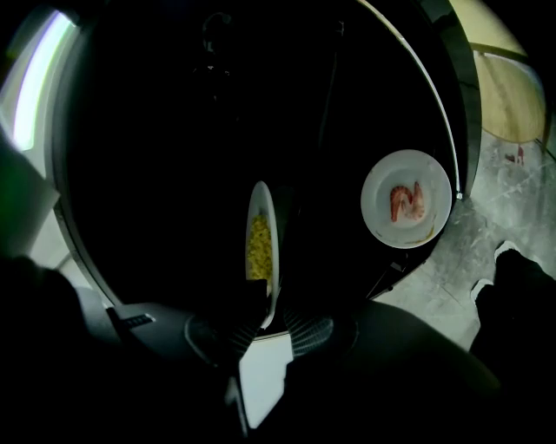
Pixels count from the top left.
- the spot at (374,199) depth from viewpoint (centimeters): 19.8
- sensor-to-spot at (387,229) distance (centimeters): 17.4
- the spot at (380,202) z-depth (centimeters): 18.8
